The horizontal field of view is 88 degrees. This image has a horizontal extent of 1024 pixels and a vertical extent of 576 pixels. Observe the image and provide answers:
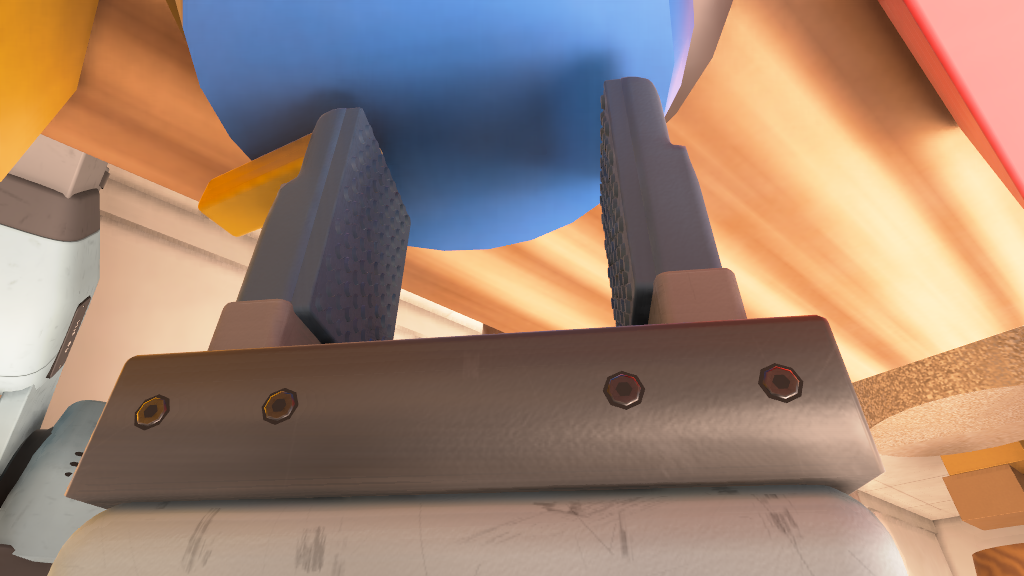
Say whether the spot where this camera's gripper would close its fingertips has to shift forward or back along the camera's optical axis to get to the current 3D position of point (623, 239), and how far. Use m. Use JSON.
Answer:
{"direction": "back", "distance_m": 0.036}

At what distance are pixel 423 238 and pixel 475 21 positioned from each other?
7.1 cm

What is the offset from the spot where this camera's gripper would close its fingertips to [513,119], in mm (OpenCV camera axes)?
(5, -11, 4)

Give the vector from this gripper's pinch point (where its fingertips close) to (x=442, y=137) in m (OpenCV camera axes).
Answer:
(-0.013, -0.008, 0.008)

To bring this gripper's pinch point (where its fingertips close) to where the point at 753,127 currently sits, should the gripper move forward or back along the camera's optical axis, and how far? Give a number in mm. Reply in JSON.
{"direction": "forward", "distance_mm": 78}

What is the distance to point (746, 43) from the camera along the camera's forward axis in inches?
7.01

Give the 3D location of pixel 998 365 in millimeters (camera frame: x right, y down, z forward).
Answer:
(1291, 206, 1417)

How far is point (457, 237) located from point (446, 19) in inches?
2.69

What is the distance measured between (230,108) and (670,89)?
106 mm

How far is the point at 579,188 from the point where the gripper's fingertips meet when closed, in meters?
0.032

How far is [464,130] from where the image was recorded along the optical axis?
13.4 cm

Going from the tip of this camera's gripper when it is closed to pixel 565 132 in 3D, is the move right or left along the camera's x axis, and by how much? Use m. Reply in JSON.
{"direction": "right", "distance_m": 0.018}

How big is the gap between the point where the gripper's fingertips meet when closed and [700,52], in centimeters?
7.8

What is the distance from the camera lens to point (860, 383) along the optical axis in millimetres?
1648

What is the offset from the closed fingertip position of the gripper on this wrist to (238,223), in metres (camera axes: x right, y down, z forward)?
(-0.070, 0.013, 0.017)

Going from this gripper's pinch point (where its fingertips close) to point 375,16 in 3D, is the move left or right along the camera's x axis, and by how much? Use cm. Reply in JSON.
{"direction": "left", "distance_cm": 2.4}

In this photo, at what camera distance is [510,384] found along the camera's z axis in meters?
0.066

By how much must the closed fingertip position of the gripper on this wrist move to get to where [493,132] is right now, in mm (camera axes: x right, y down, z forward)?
(0, -9, 7)

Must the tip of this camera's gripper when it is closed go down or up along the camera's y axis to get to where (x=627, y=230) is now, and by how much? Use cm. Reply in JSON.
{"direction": "down", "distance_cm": 2.1}

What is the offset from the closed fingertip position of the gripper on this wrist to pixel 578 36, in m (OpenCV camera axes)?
(0.019, -0.023, -0.013)
